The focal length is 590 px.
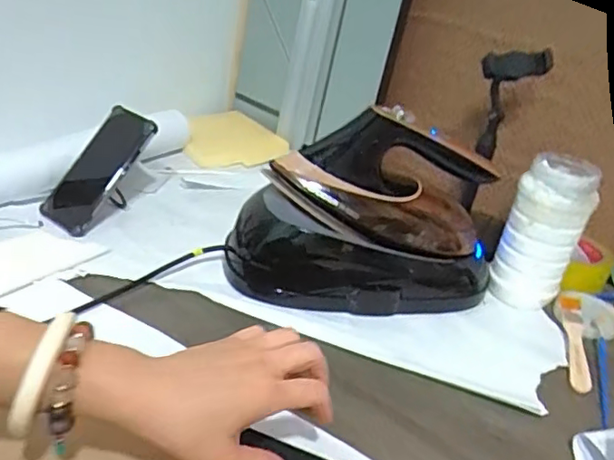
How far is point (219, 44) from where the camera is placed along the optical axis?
81.1 centimetres

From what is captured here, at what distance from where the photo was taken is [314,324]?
2.004 ft

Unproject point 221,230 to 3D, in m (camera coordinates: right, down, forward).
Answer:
(-0.109, 0.001, 0.745)

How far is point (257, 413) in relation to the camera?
383mm

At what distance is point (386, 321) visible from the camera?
629 mm

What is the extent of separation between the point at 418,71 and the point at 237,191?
0.321 metres

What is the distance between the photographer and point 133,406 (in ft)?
1.163

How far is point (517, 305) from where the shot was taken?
69.6cm

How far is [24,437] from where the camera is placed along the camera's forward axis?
41.7 cm

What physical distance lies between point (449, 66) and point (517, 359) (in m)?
0.447

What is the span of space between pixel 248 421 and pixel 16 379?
0.476 ft

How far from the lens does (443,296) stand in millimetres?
676

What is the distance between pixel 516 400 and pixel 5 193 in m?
0.627

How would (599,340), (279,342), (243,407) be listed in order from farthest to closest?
(599,340), (279,342), (243,407)

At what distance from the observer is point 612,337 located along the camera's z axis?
66.9cm

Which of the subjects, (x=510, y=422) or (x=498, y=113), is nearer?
(x=510, y=422)

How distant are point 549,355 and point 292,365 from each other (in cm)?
33.8

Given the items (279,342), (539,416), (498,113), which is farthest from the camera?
(498,113)

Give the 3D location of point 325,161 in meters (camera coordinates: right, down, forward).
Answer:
(0.019, -0.073, 0.628)

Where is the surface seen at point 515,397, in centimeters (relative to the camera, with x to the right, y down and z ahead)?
(19.3, 15.6, 56.0)

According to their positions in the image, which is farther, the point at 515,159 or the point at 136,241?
the point at 515,159

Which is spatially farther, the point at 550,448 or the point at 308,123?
the point at 308,123

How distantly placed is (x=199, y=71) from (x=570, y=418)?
0.649 m
